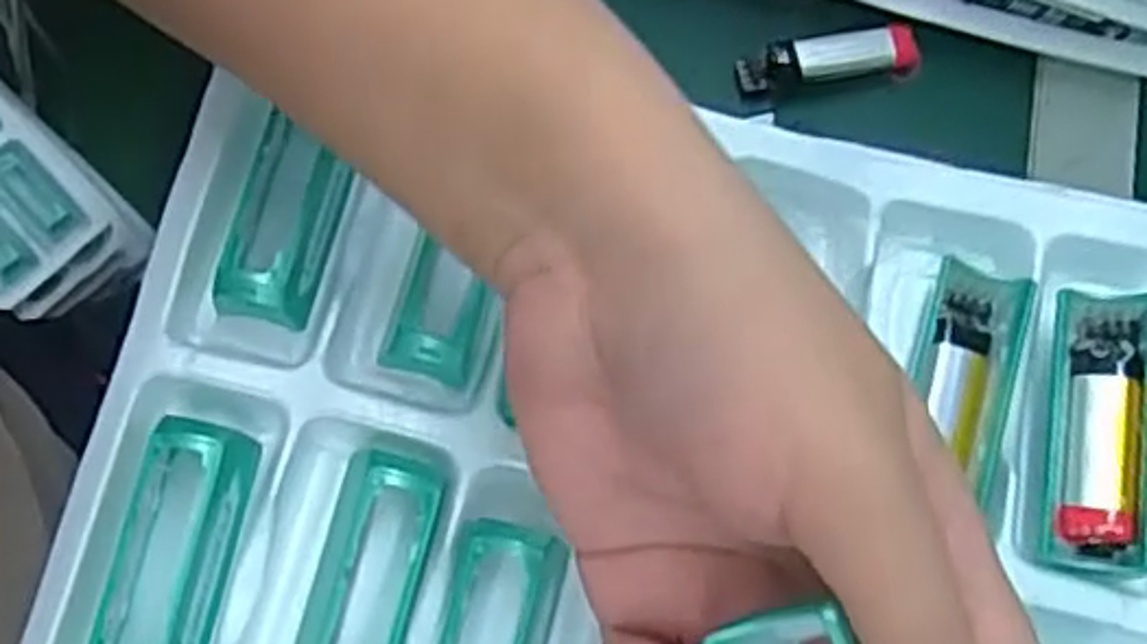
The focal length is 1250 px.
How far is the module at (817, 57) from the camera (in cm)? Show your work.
Edges: (734, 79), (919, 45)
Physical span: about 7.3 cm
Span in pixels = sqrt((919 - 734)^2 + (79 - 45)^2) = 188 px
Depth = focal length * physical span / span in pixels = 1250 * 7.3 / 188 = 48.5 cm
